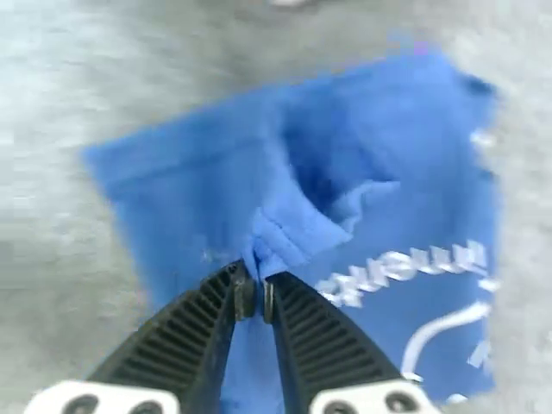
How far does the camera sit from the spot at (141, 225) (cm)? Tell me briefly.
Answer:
Around 16.8 centimeters.
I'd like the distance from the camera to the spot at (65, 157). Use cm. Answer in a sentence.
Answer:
The depth is 16.9 centimeters.
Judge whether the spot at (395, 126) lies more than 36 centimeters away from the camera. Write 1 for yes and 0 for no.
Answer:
0
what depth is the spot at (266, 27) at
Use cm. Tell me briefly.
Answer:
Roughly 16.1 centimeters from the viewpoint.
